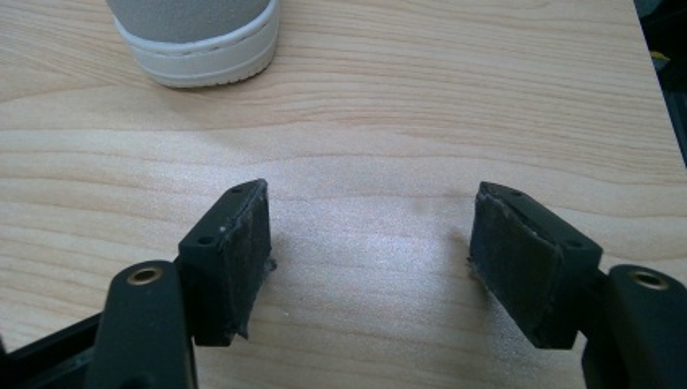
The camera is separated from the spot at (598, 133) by thirteen centimetres.
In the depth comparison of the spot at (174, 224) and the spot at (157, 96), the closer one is the spot at (174, 224).
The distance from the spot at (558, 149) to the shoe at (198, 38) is thirteen centimetres.
